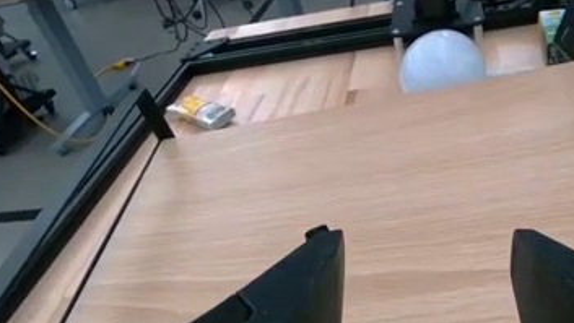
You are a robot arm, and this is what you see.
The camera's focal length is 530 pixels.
- What depth does the camera see pixel (8, 202) at?
- 248.2 cm
- please estimate depth for pixel (244, 318)
- 7.0 cm
- How far away does pixel (0, 104) sit from the point where this was shot?
- 290.7 cm
- How far does the camera sit from pixel (350, 116)?
- 29.3 cm
- What's the camera's distance to pixel (452, 153)?
- 23.4 cm
- depth of pixel (327, 41)
- 74.8 cm
